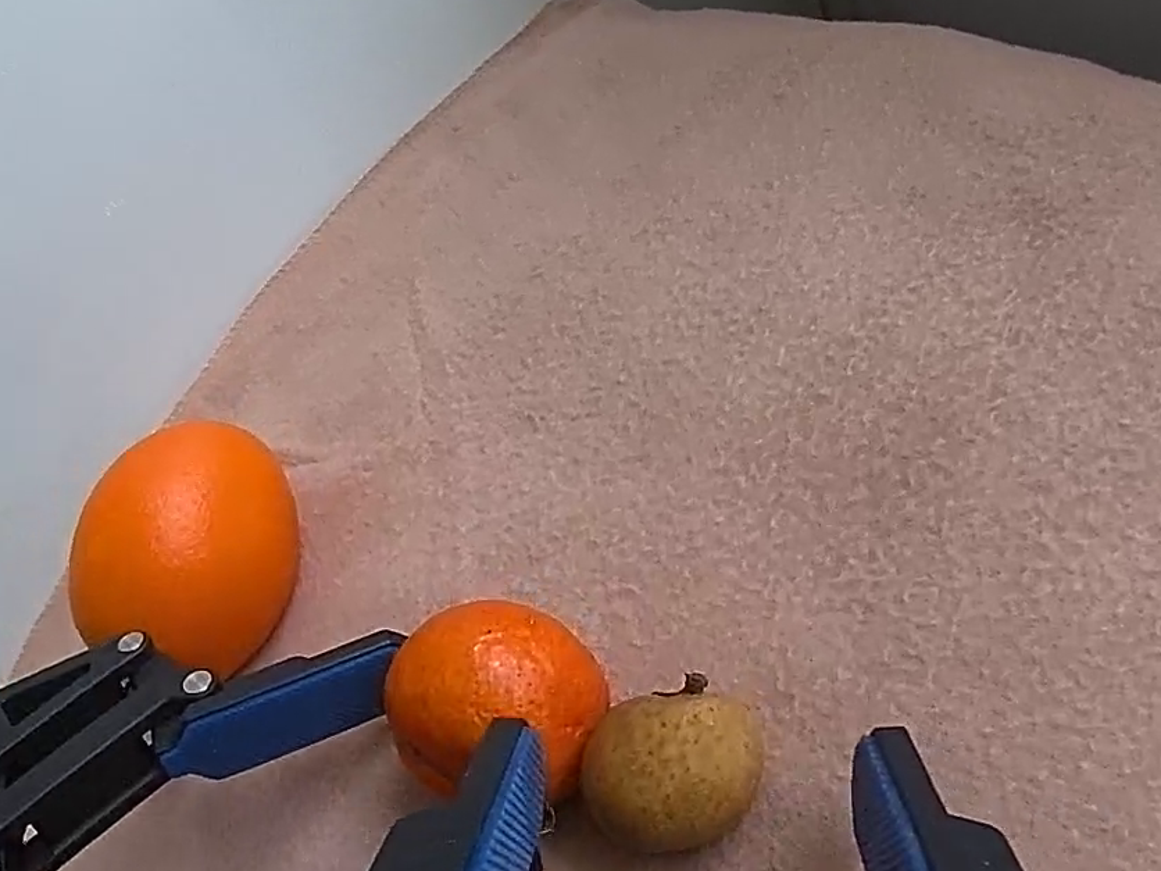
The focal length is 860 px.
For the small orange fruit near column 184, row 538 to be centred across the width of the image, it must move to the right.
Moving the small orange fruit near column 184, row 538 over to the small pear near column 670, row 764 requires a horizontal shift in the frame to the right.
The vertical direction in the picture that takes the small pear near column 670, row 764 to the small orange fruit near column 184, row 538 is up.
